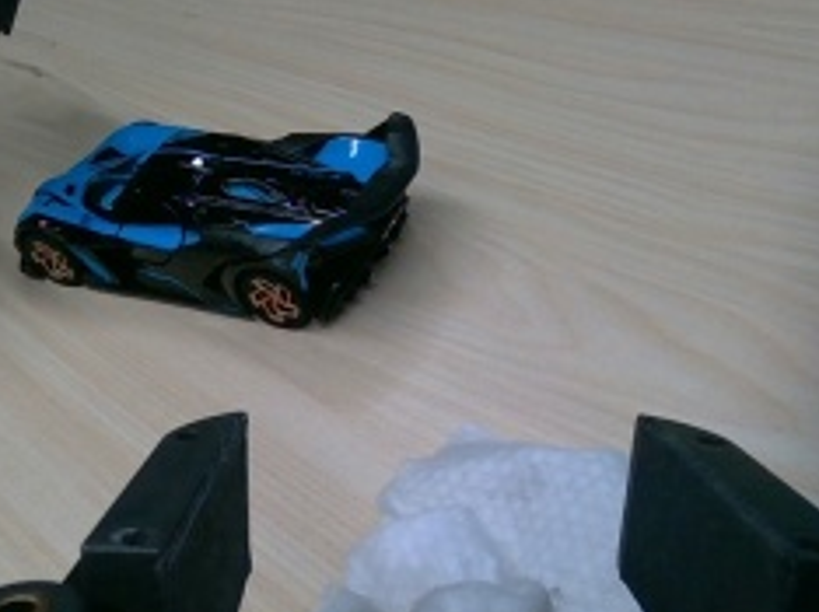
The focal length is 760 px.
If the car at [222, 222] were dragged vertically to the bottom of the photo, would the bottom-right quarter contain it?
No.
After turning this image 90 degrees to the left, is the car in the top or bottom half?
Bottom.
